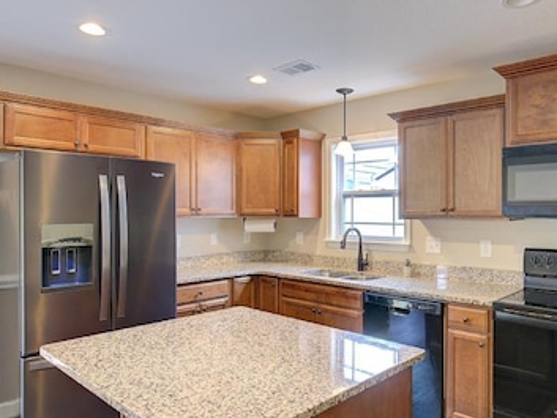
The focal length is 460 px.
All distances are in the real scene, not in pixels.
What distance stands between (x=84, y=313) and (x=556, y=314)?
2773mm

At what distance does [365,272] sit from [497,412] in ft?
5.51

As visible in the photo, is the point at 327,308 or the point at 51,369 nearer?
the point at 51,369

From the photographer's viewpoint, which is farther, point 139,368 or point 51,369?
point 51,369

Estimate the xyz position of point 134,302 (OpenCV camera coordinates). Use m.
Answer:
(-0.94, 0.63, 3.21)

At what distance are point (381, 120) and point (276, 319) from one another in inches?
95.7

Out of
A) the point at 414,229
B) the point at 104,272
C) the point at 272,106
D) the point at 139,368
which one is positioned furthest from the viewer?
the point at 272,106

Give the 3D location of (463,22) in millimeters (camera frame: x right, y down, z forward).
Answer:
(1028, -1028, 2438)

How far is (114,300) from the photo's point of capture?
3.12 m

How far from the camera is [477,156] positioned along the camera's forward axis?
9.93 feet

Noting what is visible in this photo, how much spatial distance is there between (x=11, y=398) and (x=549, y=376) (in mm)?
3161

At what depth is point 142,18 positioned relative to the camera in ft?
8.62

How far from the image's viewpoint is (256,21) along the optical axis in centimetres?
258

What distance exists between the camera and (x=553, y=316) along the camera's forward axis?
2.29 meters

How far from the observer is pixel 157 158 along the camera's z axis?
3874 millimetres

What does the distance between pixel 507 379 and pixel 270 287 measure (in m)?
2.13

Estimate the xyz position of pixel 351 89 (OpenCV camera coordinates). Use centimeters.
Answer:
(63, -101, 382)

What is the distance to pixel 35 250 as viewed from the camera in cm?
287

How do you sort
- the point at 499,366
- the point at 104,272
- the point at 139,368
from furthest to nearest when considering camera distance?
the point at 104,272 > the point at 499,366 > the point at 139,368

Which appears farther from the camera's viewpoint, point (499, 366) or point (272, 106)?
point (272, 106)

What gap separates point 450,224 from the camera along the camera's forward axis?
350 cm

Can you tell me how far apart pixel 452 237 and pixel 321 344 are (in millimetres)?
2104

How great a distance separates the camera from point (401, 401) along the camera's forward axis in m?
1.63
